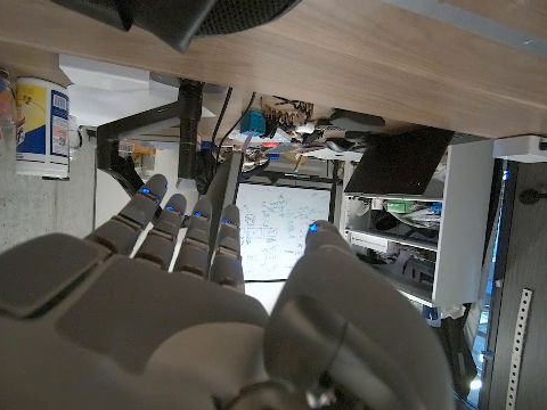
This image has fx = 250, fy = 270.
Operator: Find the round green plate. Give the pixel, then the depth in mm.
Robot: I can't answer that: there isn't a round green plate in the photo.
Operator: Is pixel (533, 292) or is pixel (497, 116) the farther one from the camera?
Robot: pixel (533, 292)
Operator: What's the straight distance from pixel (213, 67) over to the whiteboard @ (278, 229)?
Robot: 1922 mm
